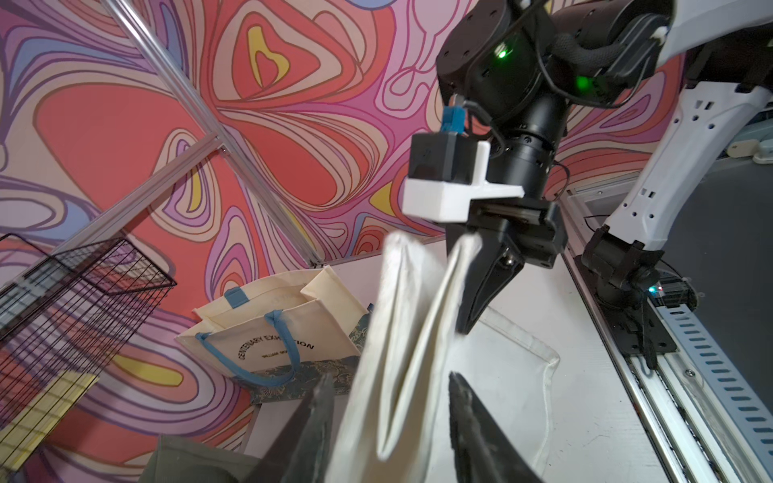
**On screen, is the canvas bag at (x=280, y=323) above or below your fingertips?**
In the image, the canvas bag at (x=280, y=323) is above the fingertips.

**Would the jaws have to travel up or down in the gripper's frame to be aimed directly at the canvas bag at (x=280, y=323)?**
The gripper should go down.

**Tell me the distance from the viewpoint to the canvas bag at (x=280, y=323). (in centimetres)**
Approximately 45.3 centimetres.

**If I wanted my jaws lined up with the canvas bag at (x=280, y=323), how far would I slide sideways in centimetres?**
18.1 centimetres to the left, more or less.

